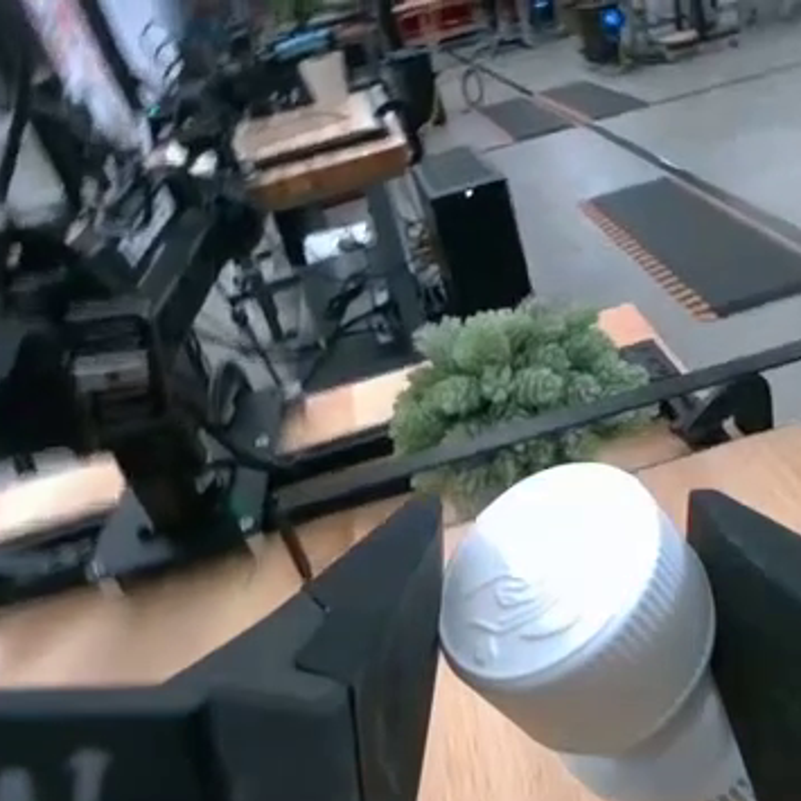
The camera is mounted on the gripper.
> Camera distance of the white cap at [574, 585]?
I'd estimate 0.083 meters.
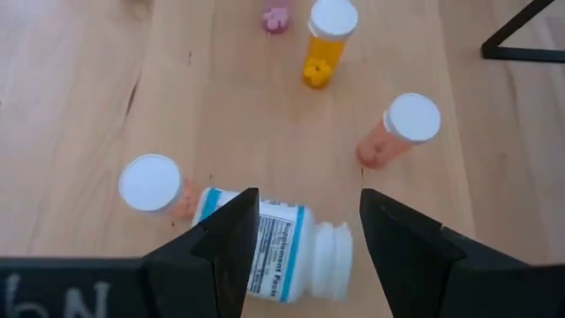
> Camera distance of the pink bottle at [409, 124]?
I'd estimate 0.140 meters.
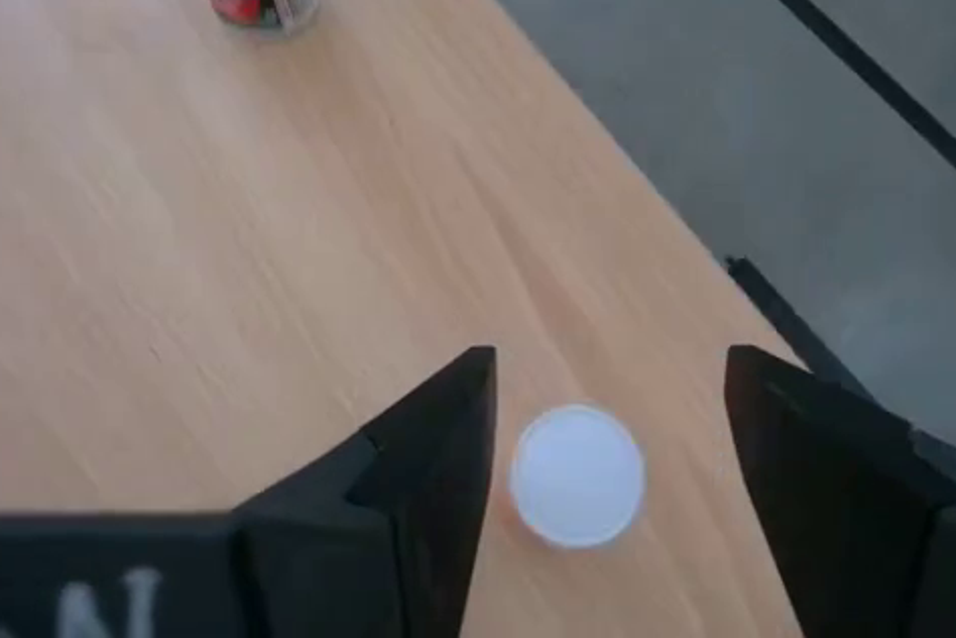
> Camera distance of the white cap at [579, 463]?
I'd estimate 0.127 meters.
